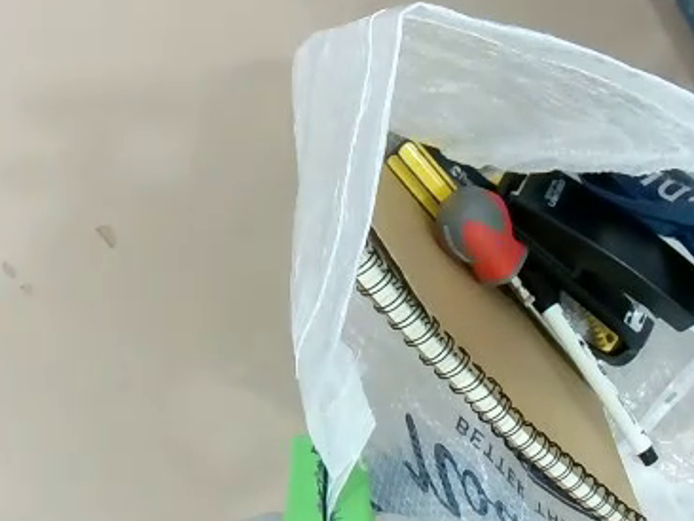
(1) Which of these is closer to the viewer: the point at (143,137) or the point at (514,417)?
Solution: the point at (514,417)
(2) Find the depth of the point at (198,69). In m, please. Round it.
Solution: 0.33m
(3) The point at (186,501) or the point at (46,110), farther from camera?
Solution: the point at (186,501)
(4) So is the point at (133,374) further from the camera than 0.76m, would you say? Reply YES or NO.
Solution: NO
